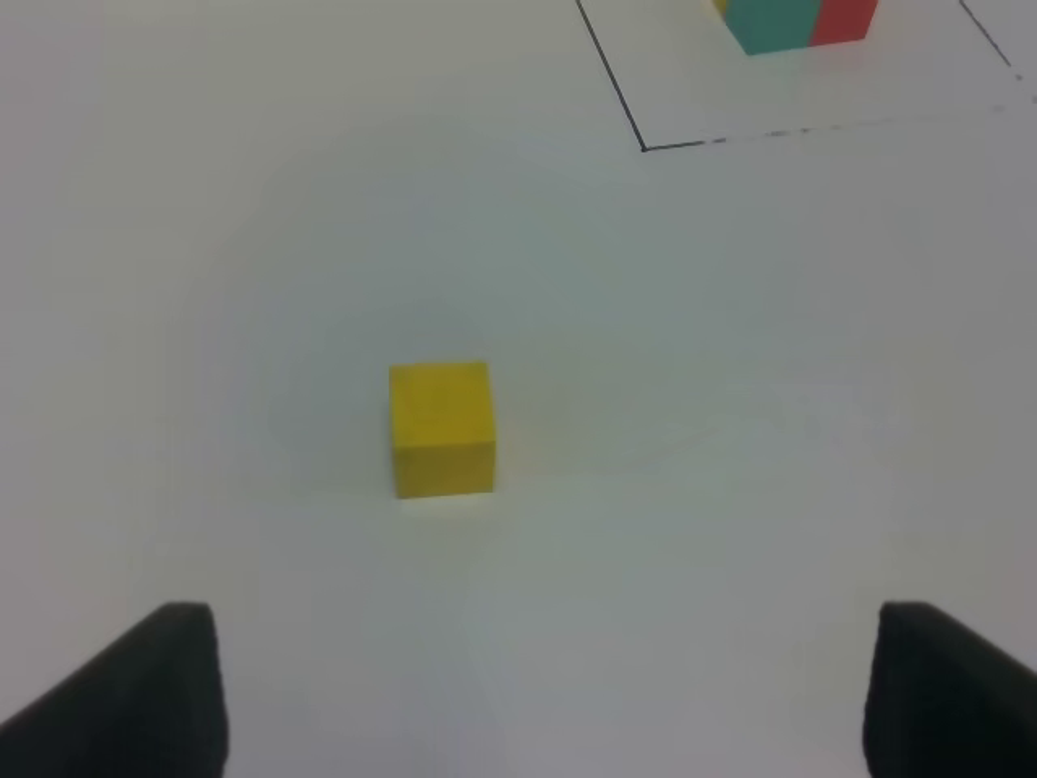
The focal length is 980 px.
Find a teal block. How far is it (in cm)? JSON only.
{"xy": [762, 31], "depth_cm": 57.4}
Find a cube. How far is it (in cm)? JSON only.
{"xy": [827, 28], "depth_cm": 58.1}
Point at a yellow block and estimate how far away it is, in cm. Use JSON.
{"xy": [444, 436], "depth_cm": 37.7}
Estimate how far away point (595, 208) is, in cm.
50.7
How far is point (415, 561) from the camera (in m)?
0.388
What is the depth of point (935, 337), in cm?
46.5
